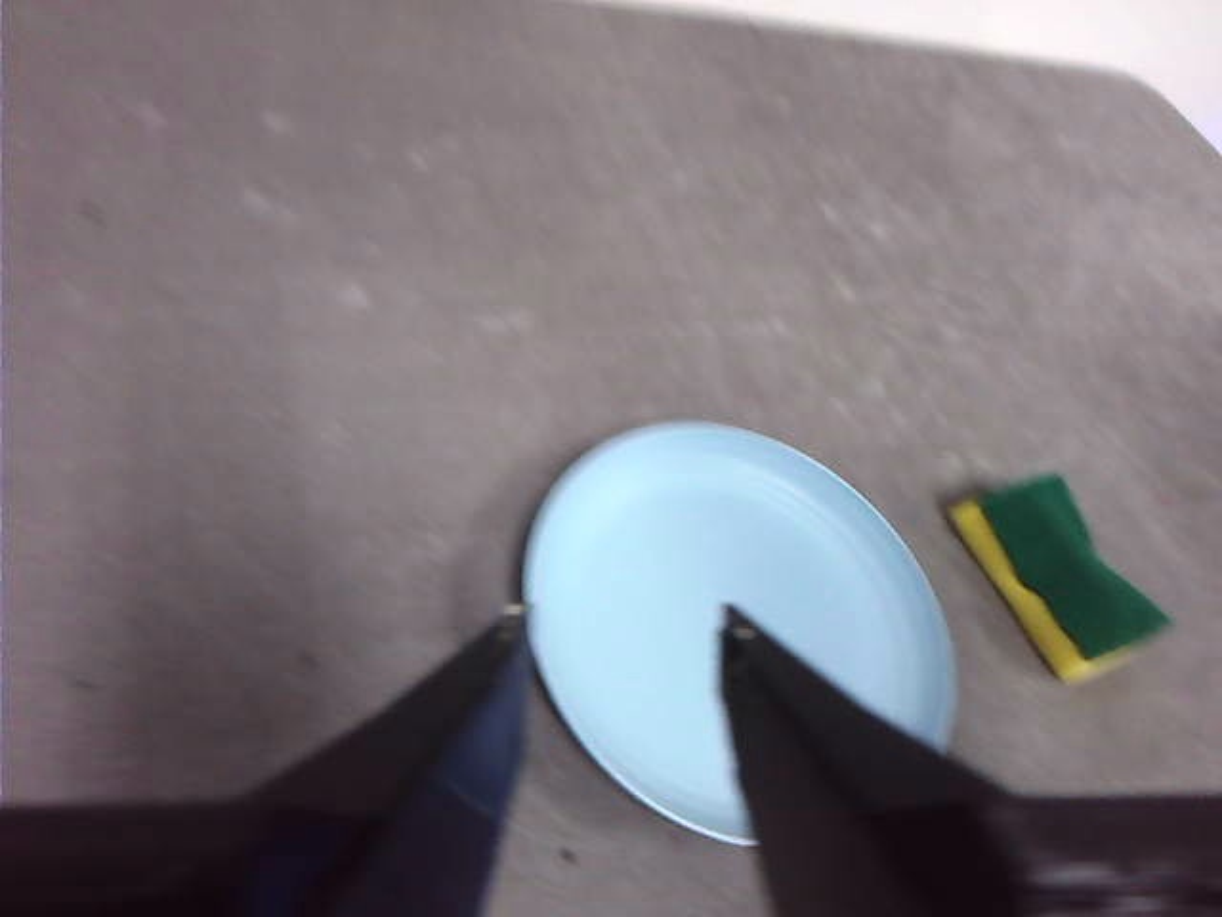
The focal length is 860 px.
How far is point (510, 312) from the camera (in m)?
0.485
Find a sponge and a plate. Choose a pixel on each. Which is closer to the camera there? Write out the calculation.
Sponge: at (1024, 533), depth ≈ 47.0 cm
Plate: at (680, 520), depth ≈ 42.6 cm
Depths: 42.6 < 47.0
Answer: plate
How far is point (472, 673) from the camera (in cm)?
10.6
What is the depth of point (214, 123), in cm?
50.1
